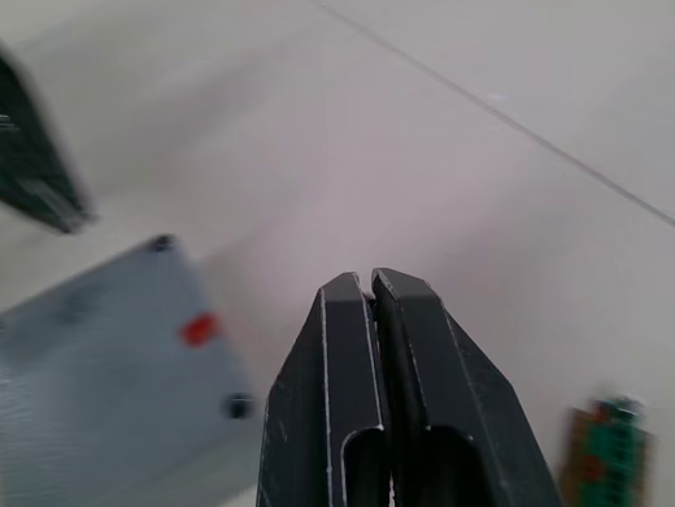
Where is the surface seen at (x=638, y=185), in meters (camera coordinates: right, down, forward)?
(0.139, -0.031, 0.239)

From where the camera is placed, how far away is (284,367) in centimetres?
6.9

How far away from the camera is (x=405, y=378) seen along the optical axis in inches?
2.59

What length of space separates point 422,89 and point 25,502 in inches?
10.66

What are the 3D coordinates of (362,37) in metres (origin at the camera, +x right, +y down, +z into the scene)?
(0.016, -0.142, 0.338)

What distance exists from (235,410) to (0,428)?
69 mm

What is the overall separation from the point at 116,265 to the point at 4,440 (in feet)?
0.201

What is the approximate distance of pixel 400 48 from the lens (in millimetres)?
327

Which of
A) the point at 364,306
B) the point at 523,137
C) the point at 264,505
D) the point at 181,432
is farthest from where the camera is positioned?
the point at 523,137

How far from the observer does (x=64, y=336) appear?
0.156 meters

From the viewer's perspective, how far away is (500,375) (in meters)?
0.068

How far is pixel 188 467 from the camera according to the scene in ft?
0.452

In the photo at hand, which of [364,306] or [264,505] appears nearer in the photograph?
[264,505]

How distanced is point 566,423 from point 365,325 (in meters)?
0.134

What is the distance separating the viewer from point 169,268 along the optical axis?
169 millimetres

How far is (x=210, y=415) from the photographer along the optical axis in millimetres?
137

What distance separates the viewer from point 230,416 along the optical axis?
0.446 ft

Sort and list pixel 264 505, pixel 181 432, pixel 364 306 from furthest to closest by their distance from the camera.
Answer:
pixel 181 432 > pixel 364 306 > pixel 264 505

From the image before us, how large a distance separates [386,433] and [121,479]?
0.100m

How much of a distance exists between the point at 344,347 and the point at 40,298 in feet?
0.456

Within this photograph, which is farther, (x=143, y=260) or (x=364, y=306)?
(x=143, y=260)

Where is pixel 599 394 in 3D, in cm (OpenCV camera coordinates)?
(9.2, 5.0, 17.9)

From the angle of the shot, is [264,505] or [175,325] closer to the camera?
[264,505]
